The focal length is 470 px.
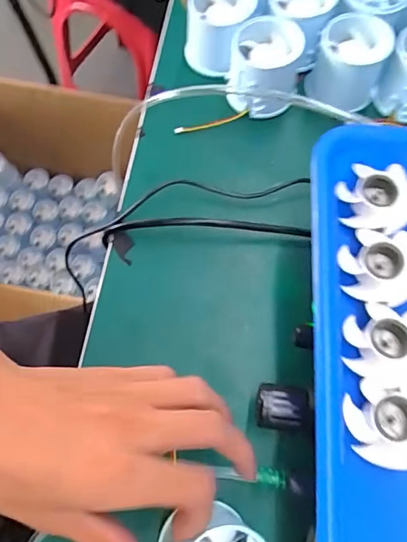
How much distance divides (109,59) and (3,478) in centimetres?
132.8

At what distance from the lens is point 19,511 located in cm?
20.3

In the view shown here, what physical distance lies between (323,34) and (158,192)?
185 millimetres

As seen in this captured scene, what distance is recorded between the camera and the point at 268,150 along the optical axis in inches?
16.63

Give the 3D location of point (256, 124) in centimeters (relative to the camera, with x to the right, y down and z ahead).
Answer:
(4.4, -12.2, 40.3)

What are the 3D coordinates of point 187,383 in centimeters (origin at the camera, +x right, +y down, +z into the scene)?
(-0.9, 5.8, 24.0)

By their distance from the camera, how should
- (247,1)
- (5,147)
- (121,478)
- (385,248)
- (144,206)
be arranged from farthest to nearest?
(5,147) → (247,1) → (144,206) → (385,248) → (121,478)

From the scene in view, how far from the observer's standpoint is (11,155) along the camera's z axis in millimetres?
969

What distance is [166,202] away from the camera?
0.362m

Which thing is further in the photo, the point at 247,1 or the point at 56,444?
the point at 247,1

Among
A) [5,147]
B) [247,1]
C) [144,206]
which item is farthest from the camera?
[5,147]

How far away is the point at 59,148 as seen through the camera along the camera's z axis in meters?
0.891

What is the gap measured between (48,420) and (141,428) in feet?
0.137

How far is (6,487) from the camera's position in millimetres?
196

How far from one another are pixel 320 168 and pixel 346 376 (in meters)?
0.119

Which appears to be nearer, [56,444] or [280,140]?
[56,444]

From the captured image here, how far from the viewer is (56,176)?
40.14 inches

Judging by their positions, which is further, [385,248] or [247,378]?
[247,378]

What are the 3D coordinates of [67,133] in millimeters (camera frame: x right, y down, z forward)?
(-245, -245, 853)

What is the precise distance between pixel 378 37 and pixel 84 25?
75.9cm

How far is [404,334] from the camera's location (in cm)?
24.9

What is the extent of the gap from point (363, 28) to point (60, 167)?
28.08 inches

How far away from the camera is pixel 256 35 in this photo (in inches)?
14.90
